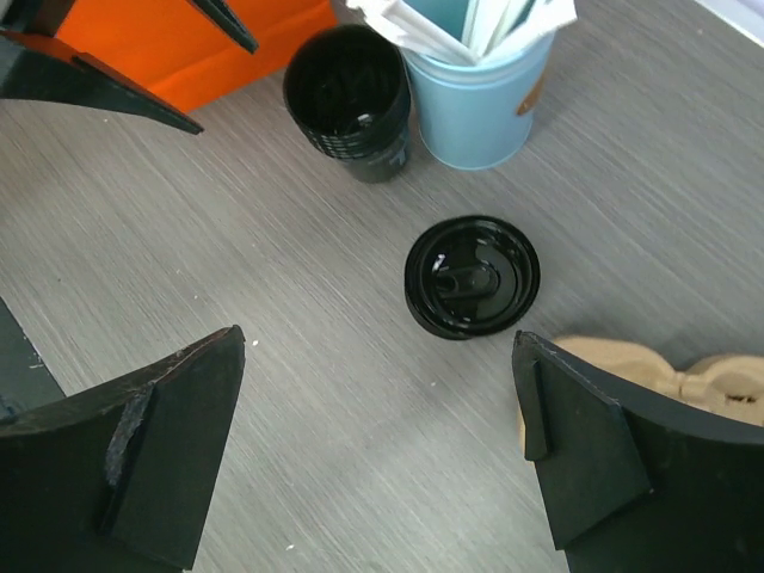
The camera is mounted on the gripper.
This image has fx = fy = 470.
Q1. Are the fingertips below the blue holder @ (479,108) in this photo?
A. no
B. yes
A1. B.

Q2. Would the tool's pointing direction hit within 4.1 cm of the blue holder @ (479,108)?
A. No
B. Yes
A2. A.

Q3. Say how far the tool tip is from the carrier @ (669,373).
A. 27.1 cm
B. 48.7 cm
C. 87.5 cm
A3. A.

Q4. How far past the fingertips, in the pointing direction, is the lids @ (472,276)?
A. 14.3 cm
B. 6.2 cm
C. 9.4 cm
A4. A.

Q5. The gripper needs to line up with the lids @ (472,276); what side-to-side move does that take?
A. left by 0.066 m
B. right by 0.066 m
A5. B.

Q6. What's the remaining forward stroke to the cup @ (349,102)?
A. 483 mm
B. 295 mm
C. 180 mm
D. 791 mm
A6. B.

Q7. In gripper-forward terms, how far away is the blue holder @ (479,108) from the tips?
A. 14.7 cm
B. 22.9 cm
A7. B.

